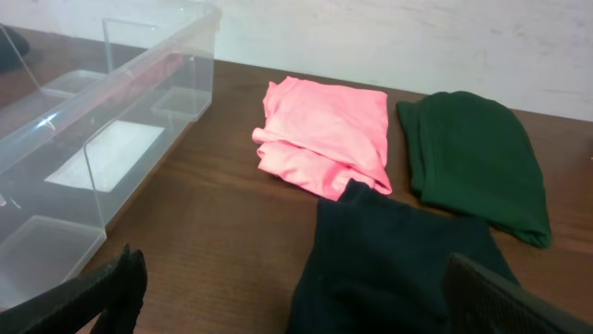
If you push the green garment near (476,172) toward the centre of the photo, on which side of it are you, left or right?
right
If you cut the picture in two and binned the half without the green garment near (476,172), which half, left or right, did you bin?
left
